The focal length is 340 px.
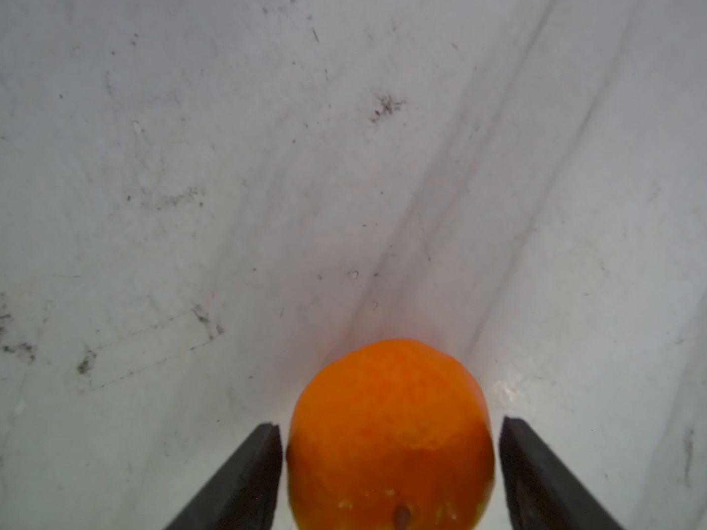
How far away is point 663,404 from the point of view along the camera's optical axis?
0.393ft

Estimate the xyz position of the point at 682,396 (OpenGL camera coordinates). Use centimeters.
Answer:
(12.5, -4.7, -11.9)

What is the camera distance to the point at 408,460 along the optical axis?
0.264ft

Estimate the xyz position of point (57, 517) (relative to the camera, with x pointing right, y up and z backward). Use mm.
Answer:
(-102, -82, -134)

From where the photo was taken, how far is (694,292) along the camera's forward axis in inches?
4.61

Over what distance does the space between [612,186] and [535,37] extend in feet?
0.197

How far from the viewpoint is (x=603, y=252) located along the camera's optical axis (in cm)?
11.9

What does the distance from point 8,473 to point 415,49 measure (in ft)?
0.660

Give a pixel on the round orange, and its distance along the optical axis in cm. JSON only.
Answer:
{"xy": [391, 439], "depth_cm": 8.2}

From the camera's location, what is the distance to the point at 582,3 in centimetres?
11.6

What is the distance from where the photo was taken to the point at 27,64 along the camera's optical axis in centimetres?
12.9

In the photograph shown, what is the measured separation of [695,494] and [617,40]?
0.164m

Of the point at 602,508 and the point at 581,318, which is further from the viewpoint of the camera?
the point at 581,318

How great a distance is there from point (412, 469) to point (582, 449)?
8.5 centimetres

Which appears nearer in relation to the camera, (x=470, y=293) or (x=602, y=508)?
(x=602, y=508)

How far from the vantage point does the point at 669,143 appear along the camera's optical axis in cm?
11.6

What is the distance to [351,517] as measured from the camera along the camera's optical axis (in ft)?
0.268
